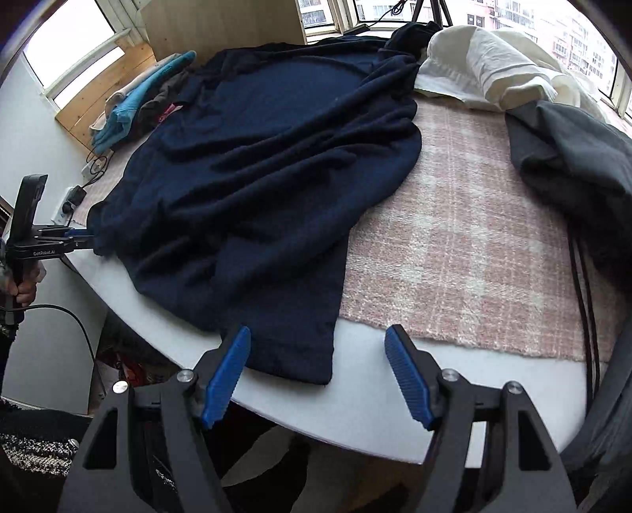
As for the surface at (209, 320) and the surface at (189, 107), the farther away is the surface at (189, 107).
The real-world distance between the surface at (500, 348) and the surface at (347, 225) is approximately 11.1 cm.
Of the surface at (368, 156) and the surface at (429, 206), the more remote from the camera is the surface at (368, 156).
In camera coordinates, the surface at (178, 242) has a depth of 16.9 cm.
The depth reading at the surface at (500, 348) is 9.1 cm.
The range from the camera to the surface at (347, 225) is 14.2 cm.
